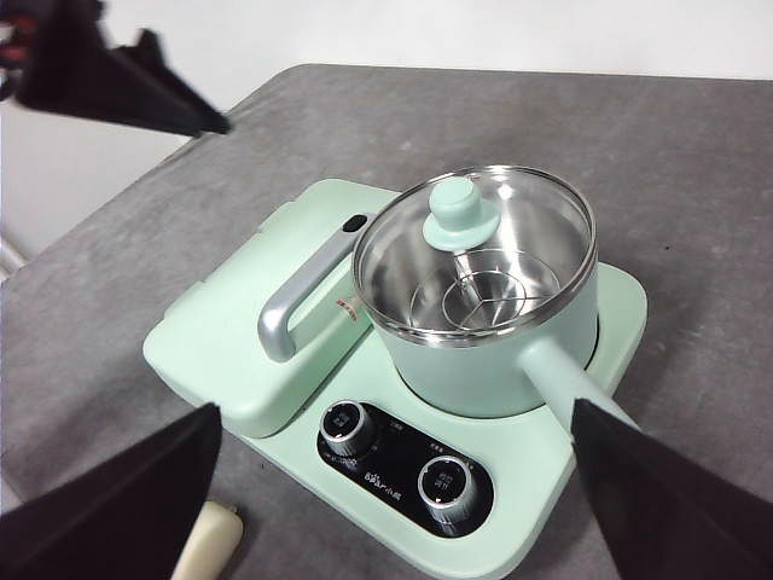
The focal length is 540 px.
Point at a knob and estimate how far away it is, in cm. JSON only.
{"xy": [347, 428], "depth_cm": 36.4}
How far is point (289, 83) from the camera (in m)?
1.00
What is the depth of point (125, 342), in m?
0.61
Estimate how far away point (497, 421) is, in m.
0.36
